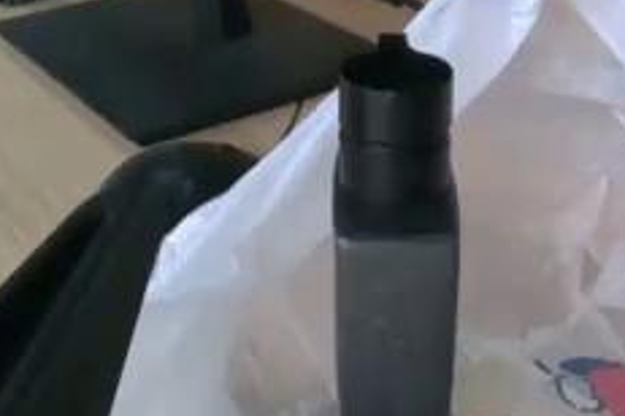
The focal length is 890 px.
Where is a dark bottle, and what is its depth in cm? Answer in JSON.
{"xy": [396, 195], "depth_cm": 21.8}
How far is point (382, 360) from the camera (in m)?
0.234
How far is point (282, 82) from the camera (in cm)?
52.0
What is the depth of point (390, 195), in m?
0.218
